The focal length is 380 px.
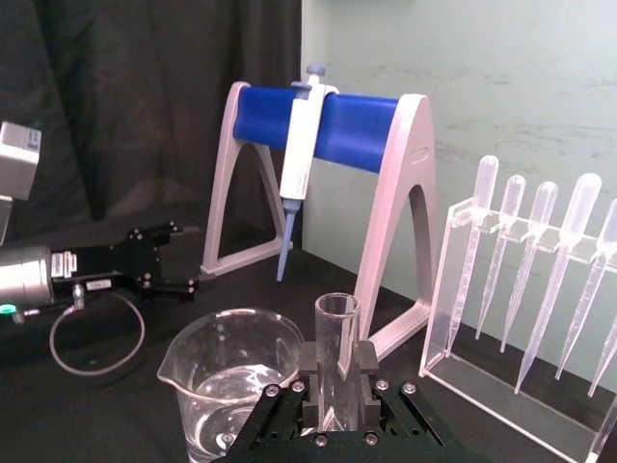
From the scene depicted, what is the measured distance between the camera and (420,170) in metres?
0.35

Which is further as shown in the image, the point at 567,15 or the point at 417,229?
the point at 567,15

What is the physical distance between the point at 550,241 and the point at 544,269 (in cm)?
45.9

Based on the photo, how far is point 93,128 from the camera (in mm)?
703

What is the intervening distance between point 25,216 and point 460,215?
0.73m

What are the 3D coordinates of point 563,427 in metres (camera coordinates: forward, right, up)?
(0.339, 0.230, -0.176)

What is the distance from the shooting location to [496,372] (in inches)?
15.84

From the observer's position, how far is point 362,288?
1.208ft

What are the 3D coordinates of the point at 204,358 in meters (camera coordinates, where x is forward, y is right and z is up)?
(0.291, -0.079, -0.097)

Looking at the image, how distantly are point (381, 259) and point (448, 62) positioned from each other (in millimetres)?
495

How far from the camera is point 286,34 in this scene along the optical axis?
0.81 metres

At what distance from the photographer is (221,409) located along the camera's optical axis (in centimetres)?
22.4

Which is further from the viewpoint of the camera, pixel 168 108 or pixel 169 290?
pixel 168 108

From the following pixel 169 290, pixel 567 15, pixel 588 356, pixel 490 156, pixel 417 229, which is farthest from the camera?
pixel 588 356

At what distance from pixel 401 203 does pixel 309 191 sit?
0.68 m

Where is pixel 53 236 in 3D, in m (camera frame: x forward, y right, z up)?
(0.688, -0.465, -0.008)

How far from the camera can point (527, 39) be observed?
1.915ft

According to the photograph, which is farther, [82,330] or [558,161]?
[558,161]

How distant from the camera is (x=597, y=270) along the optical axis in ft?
0.88

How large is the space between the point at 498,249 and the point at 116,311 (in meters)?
0.45

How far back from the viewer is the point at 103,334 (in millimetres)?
449

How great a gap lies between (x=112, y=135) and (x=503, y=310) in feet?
2.73

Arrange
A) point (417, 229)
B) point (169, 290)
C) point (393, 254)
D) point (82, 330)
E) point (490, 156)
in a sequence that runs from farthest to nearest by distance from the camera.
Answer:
point (393, 254) > point (82, 330) > point (417, 229) > point (169, 290) > point (490, 156)
